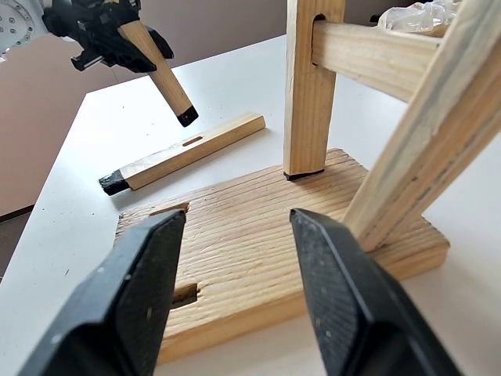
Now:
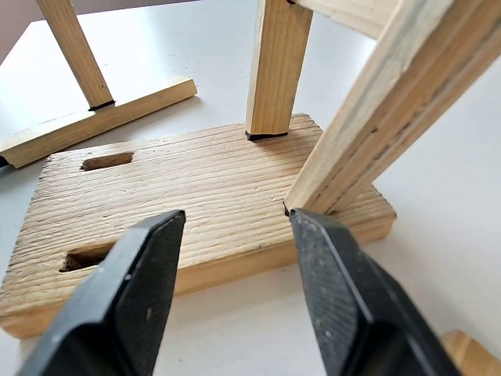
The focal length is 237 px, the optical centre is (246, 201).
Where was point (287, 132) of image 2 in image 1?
[324, 169]
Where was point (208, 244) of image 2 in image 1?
[267, 284]
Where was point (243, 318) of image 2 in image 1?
[307, 356]
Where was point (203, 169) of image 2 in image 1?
[251, 212]
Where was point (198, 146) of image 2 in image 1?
[243, 190]
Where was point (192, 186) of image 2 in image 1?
[243, 230]
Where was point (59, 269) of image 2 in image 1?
hidden
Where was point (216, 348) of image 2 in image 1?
out of view
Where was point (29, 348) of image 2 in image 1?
out of view
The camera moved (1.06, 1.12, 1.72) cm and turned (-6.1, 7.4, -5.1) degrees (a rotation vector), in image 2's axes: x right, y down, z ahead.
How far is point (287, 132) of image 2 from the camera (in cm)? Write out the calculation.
Same point in image 1: (324, 169)
Lens distortion: small
Without the rotation = (324, 169) rotated by (6.1, -7.4, 5.1) degrees = (296, 150)
Shift in y = 150 - 132 = 18 px
Pixels from centre = 150 - 201 = -51 px
Depth = (focal length * move down - pixels from centre * move ahead) / shift = (237 * 1.12 - (-51) * 1.72) / 18 = (265.44 - (-87.72)) / 18 = 353.16 / 18 = 19.6 cm
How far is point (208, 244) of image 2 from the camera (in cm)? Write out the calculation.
Same point in image 1: (267, 284)
Lens distortion: small
Without the rotation = (267, 284) rotated by (6.1, -7.4, 5.1) degrees = (230, 257)
Shift in x = 230 - 208 = 22 px
Pixels from centre = 230 - 246 = -16 px
Depth = (focal length * move right - pixels from centre * move ahead) / shift = (237 * 1.06 - (-16) * 1.72) / 22 = (251.22 - (-27.52)) / 22 = 278.74 / 22 = 12.7 cm
